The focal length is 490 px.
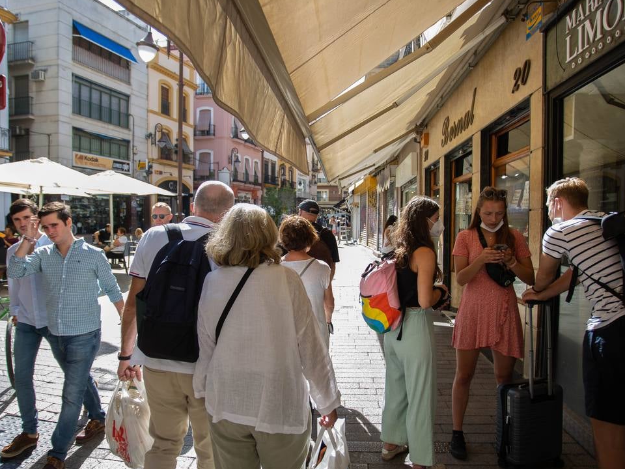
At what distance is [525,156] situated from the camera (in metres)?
5.11

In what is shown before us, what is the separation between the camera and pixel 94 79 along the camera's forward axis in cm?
2705

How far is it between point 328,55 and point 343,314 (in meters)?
5.76

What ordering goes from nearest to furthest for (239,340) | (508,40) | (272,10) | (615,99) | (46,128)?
1. (239,340)
2. (272,10)
3. (615,99)
4. (508,40)
5. (46,128)

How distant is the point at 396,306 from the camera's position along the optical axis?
314cm

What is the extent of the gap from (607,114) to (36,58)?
91.2 ft

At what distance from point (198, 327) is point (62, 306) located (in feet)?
5.42

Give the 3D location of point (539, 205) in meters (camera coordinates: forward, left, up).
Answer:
(4.46, -2.05, 0.26)

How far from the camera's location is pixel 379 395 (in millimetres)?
4706

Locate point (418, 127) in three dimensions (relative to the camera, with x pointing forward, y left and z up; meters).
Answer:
(10.60, -2.27, 2.29)

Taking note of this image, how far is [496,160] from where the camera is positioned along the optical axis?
638 cm

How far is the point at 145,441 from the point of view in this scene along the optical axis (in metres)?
3.02

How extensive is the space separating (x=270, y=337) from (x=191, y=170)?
37.1 metres

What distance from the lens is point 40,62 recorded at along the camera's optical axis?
2465cm

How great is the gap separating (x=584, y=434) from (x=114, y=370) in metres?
4.60

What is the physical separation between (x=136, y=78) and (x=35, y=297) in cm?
3026

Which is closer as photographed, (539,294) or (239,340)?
(239,340)

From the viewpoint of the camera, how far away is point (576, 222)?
2.63m

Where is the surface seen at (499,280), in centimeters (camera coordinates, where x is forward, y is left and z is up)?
(349, -133, -33)

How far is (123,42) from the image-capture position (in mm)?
28444

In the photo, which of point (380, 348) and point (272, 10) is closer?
point (272, 10)

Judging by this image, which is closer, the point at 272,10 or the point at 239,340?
the point at 239,340

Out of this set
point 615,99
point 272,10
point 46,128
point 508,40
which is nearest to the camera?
point 272,10
